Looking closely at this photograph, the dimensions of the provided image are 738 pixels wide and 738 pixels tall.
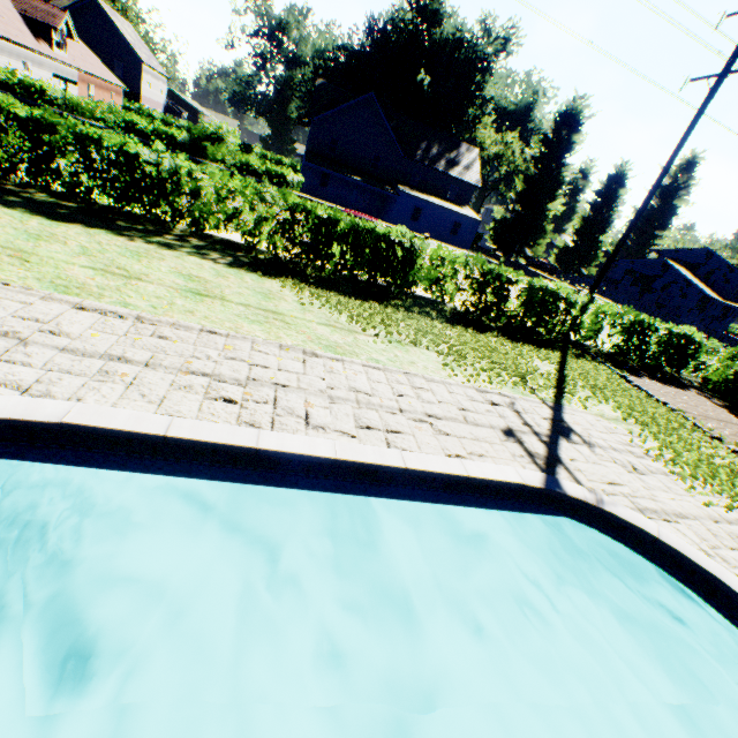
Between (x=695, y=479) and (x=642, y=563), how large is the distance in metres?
2.98

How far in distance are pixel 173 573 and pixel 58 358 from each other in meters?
2.82

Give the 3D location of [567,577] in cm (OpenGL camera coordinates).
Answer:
(288, -302, -535)

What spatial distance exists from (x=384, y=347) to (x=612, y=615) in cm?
543

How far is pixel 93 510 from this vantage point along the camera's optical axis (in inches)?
150

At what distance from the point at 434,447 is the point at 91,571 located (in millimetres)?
4262

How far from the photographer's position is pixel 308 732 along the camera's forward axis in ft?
14.0

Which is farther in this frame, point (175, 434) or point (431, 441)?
point (431, 441)

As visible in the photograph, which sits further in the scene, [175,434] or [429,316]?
[429,316]

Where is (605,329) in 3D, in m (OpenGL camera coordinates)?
(13.67, 2.29, -21.28)

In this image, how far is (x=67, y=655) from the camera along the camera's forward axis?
4.21 m

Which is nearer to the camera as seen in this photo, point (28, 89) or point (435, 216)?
point (28, 89)

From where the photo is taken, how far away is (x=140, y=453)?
140 inches

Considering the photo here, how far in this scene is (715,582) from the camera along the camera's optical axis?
4367 mm

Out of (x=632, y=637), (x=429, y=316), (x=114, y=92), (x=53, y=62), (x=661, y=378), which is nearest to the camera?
(x=632, y=637)

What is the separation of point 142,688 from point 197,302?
17.2 feet

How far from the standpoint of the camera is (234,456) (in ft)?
12.4

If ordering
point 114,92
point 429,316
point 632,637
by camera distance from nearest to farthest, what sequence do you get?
1. point 632,637
2. point 429,316
3. point 114,92

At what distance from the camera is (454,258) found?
10992 mm

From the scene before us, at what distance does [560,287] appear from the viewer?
481 inches

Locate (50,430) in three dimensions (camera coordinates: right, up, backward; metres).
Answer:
(-2.84, -0.55, -3.28)

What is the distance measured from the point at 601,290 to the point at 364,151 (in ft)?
121

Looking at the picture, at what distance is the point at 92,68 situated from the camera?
36000mm
